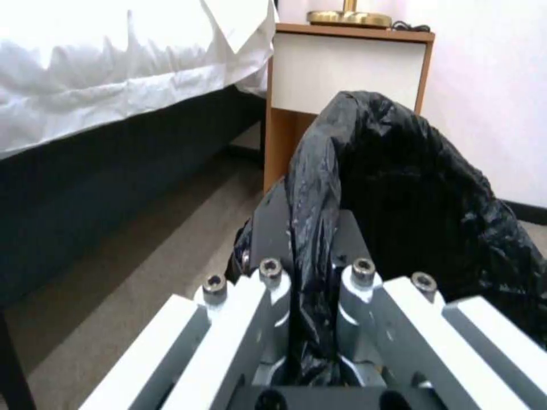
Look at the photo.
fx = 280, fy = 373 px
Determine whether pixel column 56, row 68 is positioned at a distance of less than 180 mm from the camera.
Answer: no
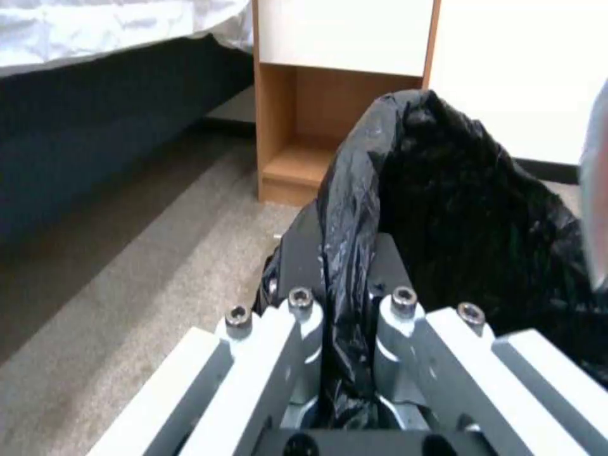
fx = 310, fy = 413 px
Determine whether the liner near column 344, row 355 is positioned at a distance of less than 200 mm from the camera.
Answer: yes
